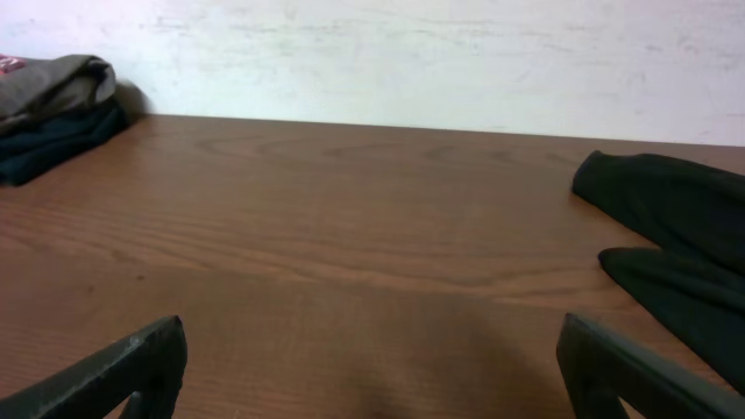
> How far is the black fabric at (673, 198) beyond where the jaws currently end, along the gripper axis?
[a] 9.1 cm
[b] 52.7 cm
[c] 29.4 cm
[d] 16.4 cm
c
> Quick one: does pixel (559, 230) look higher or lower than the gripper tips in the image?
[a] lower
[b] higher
b
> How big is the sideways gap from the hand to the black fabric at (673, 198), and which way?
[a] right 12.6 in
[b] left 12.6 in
a
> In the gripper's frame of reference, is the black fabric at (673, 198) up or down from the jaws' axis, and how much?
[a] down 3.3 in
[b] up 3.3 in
a
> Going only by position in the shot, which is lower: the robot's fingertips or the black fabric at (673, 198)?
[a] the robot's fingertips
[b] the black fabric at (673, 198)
a
